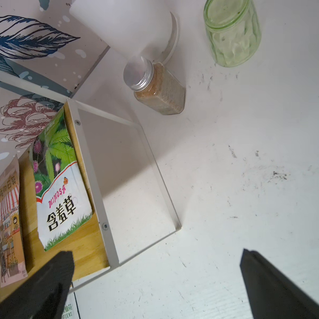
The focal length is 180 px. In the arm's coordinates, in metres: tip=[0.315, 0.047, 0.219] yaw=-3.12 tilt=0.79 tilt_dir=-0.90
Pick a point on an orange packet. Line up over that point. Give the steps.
Orange packet: pixel (9, 229)
Spot straight below the gripper: (230, 211)
Error right in the picture ≈ -0.312 m
Error up in the picture ≈ -0.033 m
Picture right, in the arm's axes = (cos(yaw), sin(yaw)) = (cos(-3.12), sin(-3.12)) = (-1.000, -0.022)
Picture up, in the arm's axes = (-sin(yaw), cos(yaw)) = (0.022, -1.000)
Move = error right × picture right + error up × picture up = -0.312 × (-1.000, -0.022) + (-0.033) × (0.022, -1.000) = (0.311, 0.040) m
Target = tip + move = (0.315, 0.047) + (0.311, 0.040) = (0.626, 0.087) m
Distance to move = √(0.311² + 0.040²) = 0.314 m
Lined up before moving (within 0.02 m)? 0.314 ≥ 0.02, so no
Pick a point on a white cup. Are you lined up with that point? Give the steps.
White cup: pixel (120, 24)
Spot straight below the gripper: (230, 211)
Error right in the picture ≈ -0.114 m
Error up in the picture ≈ 0.248 m
Picture right, in the arm's axes = (cos(yaw), sin(yaw)) = (cos(-3.12), sin(-3.12)) = (-1.000, -0.022)
Picture up, in the arm's axes = (-sin(yaw), cos(yaw)) = (0.022, -1.000)
Move = error right × picture right + error up × picture up = -0.114 × (-1.000, -0.022) + 0.248 × (0.022, -1.000) = (0.119, -0.245) m
Target = tip + move = (0.315, 0.047) + (0.119, -0.245) = (0.434, -0.198) m
Distance to move = √(0.119² + (-0.245)²) = 0.272 m
Lined up (within 0.02 m)? 0.272 ≥ 0.02, so no
